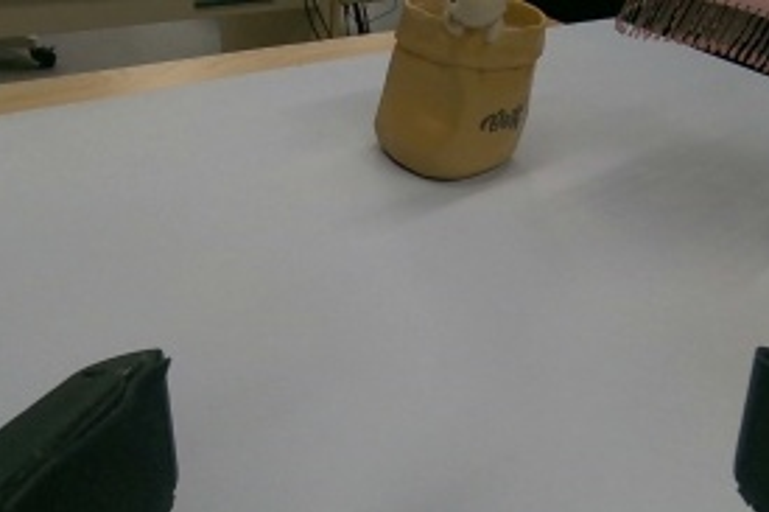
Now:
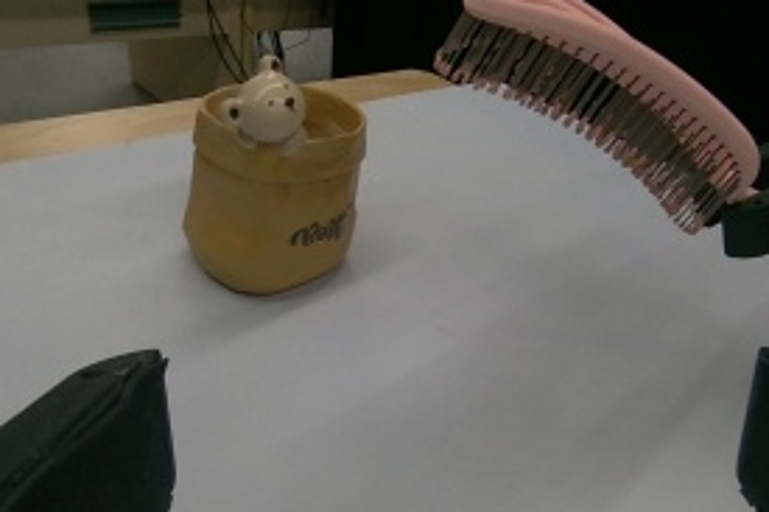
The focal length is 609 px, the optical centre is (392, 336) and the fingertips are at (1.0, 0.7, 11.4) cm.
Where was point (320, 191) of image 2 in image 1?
[509, 79]
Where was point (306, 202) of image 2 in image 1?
[496, 89]
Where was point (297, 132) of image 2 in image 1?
[499, 20]
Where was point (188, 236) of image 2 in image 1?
[378, 132]
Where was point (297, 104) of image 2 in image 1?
out of view
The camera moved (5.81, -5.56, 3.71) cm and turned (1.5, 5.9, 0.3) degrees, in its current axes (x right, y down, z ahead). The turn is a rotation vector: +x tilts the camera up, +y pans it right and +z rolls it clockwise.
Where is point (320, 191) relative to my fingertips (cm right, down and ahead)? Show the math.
Same point in image 1: (509, 79)
Lens distortion: small
With the camera's turn undone = (509, 79) rotated by (-1.5, -5.9, -0.3) degrees = (443, 101)
Shift in x = 443 − 320 = 123 px
Pixels from centre = 443 − 392 = 51 px
Depth = (focal length × move right − pixels from centre × move ahead) ÷ shift = (609 × 5.81 − 51 × 3.71) ÷ 123 = (3538.29 − 189.21) ÷ 123 = 3349.08 ÷ 123 = 27.2 cm
Right of the camera = (x − centre x) × depth ÷ focal length = (320 − 392) × 27.2 ÷ 609 = -3.2 cm
Down from the camera = (y − centre y) × depth ÷ focal length = (191 − 336) × 27.2 ÷ 609 = -6.5 cm
Offset = (right, down, depth) − fingertips = (-3.2, -6.5, 27.2) − (1.0, 0.7, 11.4) = (-4.2, -7.2, 15.8) cm
Between the fingers? no
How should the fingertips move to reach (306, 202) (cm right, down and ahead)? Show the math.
Same point in image 1: (496, 89)
Lens distortion: small
With the camera's turn undone = (496, 89) rotated by (-1.5, -5.9, -0.3) degrees = (430, 110)
Shift in x = 430 − 306 = 124 px
Pixels from centre = 430 − 392 = 38 px
Depth = (focal length × move right − pixels from centre × move ahead) ÷ shift = (609 × 5.81 − 38 × 3.71) ÷ 124 = (3538.29 − 140.98) ÷ 124 = 3397.31 ÷ 124 = 27.4 cm
Right of the camera = (x − centre x) × depth ÷ focal length = (306 − 392) × 27.4 ÷ 609 = -3.9 cm
Down from the camera = (y − centre y) × depth ÷ focal length = (202 − 336) × 27.4 ÷ 609 = -6.0 cm
Offset = (right, down, depth) − fingertips = (-3.9, -6.0, 27.4) − (1.0, 0.7, 11.4) = (-4.9, -6.7, 16.0) cm
Between the fingers? no
